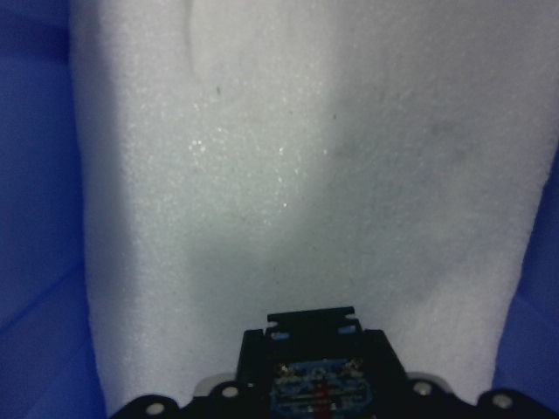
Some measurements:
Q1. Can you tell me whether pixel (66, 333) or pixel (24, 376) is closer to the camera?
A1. pixel (24, 376)

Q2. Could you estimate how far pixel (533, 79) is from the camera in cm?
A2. 13.9

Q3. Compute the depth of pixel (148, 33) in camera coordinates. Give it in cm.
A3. 13.2

